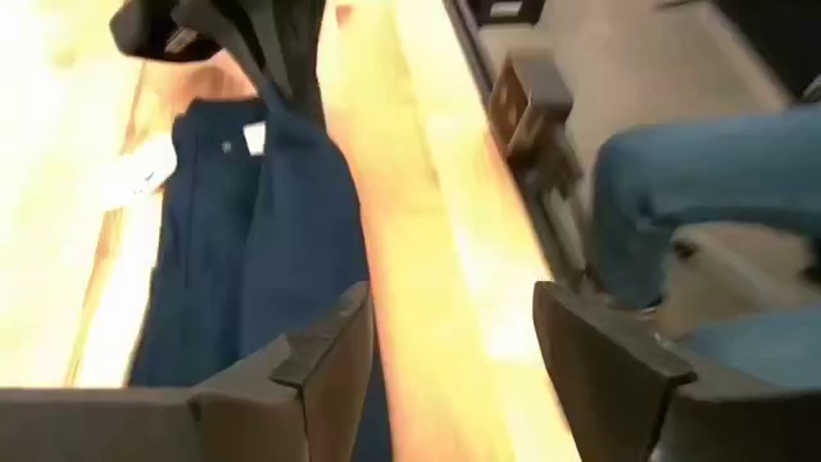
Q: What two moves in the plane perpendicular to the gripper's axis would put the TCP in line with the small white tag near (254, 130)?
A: left: 4.5 inches; up: 1.1 inches
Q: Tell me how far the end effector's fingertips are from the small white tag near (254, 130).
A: 8.3 inches
